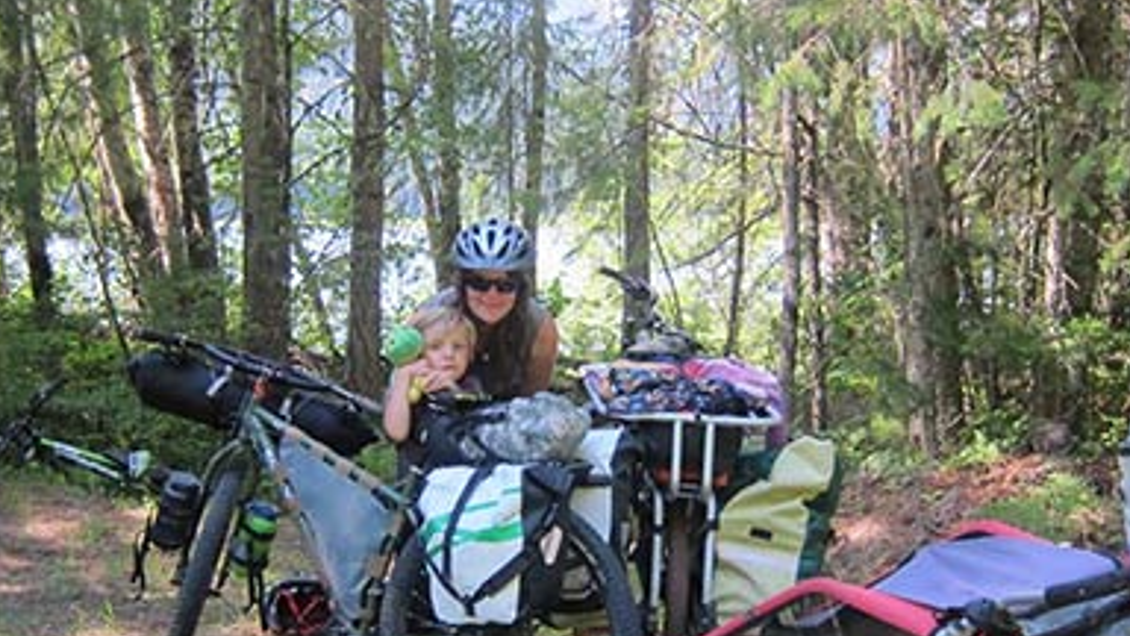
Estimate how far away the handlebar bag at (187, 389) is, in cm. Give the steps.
Opposite edges: (127, 369), (242, 404)
Real span ≈ 31.0 cm
Apparent span = √((242 - 127)² + (404 - 369)²) = 120 px
Focal length ≈ 1160 px
Depth = focal length · real span / apparent span = 1160 · 31.0 / 120 = 299.7 cm
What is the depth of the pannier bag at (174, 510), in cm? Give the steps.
Opposite edges: (185, 471), (166, 551)
Real span ≈ 20.8 cm
Apparent span = √((185 - 166)² + (551 - 471)²) = 82 px
Depth = focal length · real span / apparent span = 1160 · 20.8 / 82 = 294.2 cm
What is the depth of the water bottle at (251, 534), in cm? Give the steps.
Opposite edges: (265, 499), (246, 568)
Real span ≈ 18.0 cm
Apparent span = √((265 - 246)² + (568 - 499)²) = 72 px
Depth = focal length · real span / apparent span = 1160 · 18.0 / 72 = 290.0 cm
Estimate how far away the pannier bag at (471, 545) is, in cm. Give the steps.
Opposite edges: (471, 467), (471, 626)
Real span ≈ 35.5 cm
Apparent span = 626 - 467 = 159 px
Depth = focal length · real span / apparent span = 1160 · 35.5 / 159 = 259.0 cm
